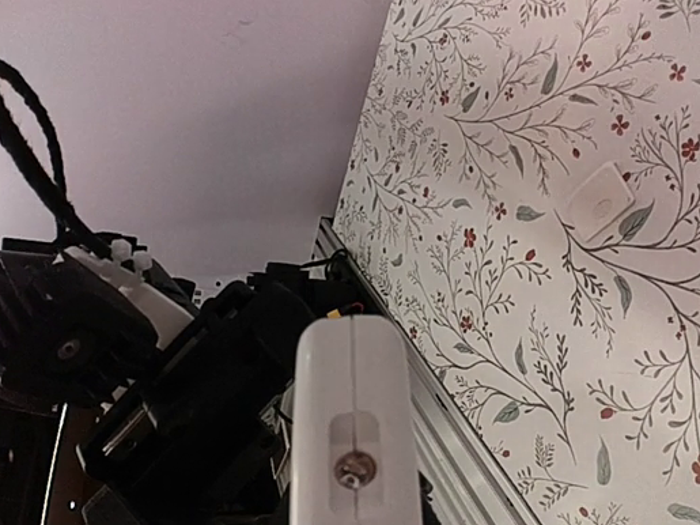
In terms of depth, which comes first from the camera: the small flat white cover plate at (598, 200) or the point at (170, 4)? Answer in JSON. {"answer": "small flat white cover plate at (598, 200)"}
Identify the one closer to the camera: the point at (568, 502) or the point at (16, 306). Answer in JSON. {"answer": "point at (16, 306)"}
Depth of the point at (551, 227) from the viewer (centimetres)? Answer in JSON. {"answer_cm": 31.6}
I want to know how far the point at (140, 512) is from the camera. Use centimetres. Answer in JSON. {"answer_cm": 14.0}
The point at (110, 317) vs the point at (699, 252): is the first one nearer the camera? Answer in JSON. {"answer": true}
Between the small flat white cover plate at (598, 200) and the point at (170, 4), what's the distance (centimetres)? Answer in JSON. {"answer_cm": 62.0}
